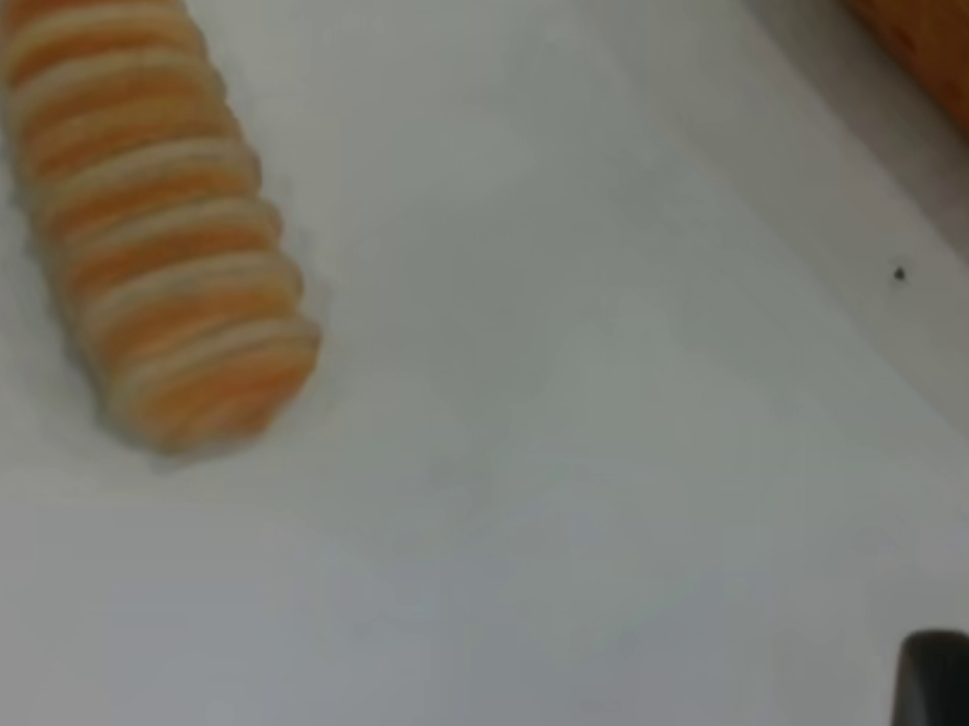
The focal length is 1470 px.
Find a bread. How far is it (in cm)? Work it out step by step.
Pixel: (157, 203)
Edge pixels: (33, 243), (257, 162)
Span in pixels = √((257 − 33)² + (243 − 162)²) = 238 px
Physical span ≈ 6.5 cm
Depth = focal length × physical span ÷ span in pixels = 1470 × 6.5 ÷ 238 = 40.1 cm
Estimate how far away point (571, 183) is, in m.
0.487
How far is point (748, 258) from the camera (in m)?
0.496
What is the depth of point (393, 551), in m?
0.423
